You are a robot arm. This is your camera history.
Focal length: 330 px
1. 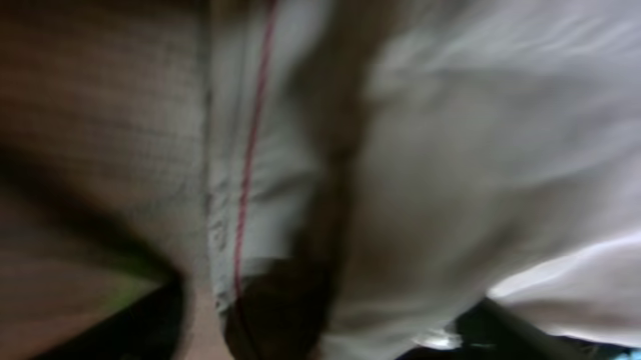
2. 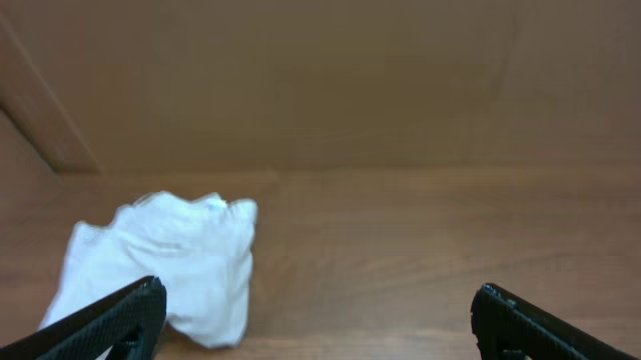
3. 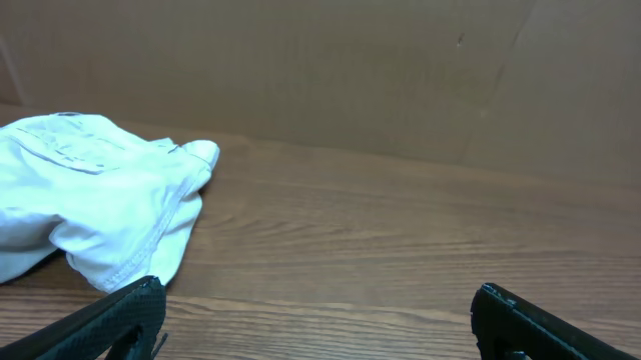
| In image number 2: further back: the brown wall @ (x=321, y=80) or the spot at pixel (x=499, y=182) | spot at pixel (x=499, y=182) |
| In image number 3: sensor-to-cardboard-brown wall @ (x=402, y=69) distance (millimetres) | 557 |
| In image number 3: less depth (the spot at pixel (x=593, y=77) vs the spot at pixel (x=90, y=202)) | spot at pixel (x=90, y=202) |
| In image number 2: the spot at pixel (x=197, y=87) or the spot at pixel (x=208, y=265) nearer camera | spot at pixel (x=208, y=265) |
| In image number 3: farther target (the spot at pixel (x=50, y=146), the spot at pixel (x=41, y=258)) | spot at pixel (x=50, y=146) |
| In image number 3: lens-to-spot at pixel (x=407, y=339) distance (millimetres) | 289 |
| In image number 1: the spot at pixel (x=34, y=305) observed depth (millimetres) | 87 |
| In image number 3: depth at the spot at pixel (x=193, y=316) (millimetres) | 272 |
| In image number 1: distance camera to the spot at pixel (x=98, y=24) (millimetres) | 38 |
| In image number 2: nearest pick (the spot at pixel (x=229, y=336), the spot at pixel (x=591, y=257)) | spot at pixel (x=229, y=336) |
